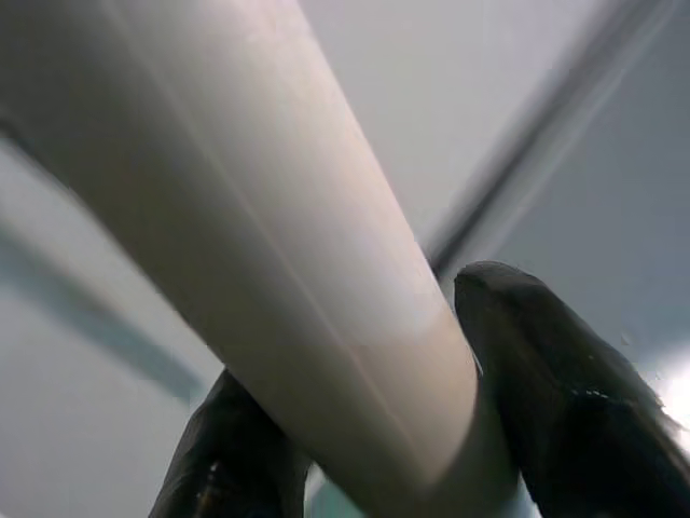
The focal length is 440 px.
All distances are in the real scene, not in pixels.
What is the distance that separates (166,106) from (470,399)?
0.057 meters

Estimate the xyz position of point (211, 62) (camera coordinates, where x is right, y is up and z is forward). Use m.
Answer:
(-0.017, 0.024, 0.055)

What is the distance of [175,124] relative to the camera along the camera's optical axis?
5.5cm

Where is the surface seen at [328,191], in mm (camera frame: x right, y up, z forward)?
(-2, 8, 55)

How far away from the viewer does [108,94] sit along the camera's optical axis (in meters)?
0.054

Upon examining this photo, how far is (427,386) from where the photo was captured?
0.058 metres

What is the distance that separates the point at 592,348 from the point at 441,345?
0.065 feet

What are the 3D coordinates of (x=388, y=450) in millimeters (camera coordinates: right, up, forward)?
(6, -26, 58)

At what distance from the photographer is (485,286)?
7.4cm

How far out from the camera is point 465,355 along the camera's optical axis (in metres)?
0.066

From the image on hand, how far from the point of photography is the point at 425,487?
0.060 metres

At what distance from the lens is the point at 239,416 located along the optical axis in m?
0.061

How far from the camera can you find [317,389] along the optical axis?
0.055m

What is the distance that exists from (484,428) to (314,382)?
2.8cm

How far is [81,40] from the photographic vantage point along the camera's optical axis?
0.050 metres
